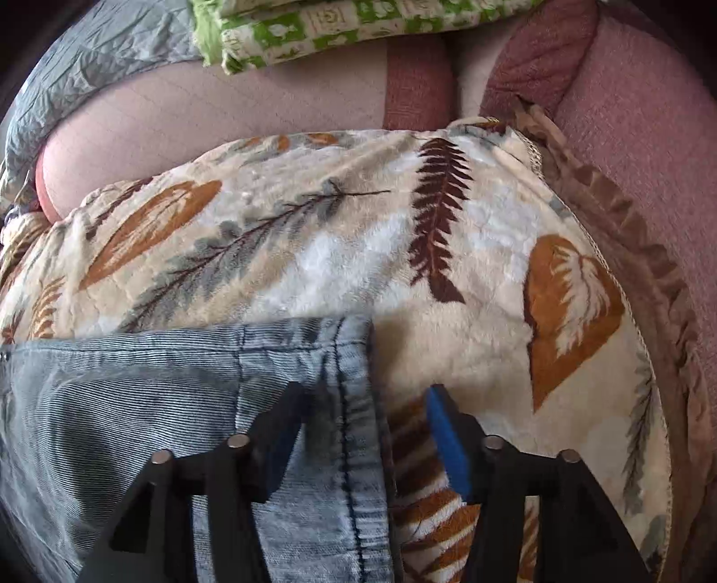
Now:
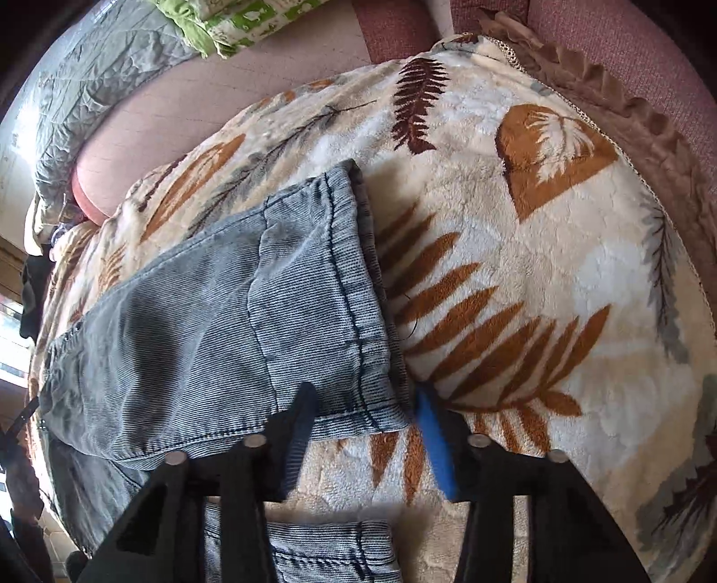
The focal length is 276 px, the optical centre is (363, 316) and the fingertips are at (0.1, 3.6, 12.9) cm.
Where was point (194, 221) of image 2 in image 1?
[141, 298]
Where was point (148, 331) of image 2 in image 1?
[84, 452]
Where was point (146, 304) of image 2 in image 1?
[79, 417]
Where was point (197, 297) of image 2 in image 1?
[146, 437]
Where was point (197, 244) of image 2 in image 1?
[143, 354]
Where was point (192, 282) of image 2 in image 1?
[138, 418]
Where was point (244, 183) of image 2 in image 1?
[210, 268]
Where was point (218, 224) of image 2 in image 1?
[171, 332]
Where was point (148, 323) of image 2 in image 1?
[86, 441]
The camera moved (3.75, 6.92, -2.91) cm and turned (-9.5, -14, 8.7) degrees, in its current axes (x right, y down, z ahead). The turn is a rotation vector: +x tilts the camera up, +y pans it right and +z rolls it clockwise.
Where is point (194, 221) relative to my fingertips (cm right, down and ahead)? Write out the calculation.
Same point in image 1: (141, 298)
Lens distortion: too large to triangulate
Depth by eye ≈ 21.0 cm
Right of the camera ≈ -15.7 cm
Down from the camera ≈ -8.8 cm
Offset = (right, down, depth) − fingertips = (-15.7, -8.8, 21.0) − (0.1, 3.6, 12.9) = (-15.8, -12.4, 8.1) cm
Between the fingers? no
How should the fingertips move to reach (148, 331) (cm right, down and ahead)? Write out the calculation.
Same point in image 1: (84, 452)
Lens distortion: too large to triangulate
Depth by eye ≈ 15.2 cm
Right of the camera ≈ -15.3 cm
Down from the camera ≈ 1.1 cm
Offset = (right, down, depth) − fingertips = (-15.3, 1.1, 15.2) − (0.1, 3.6, 12.9) = (-15.4, -2.5, 2.3) cm
Between the fingers? no
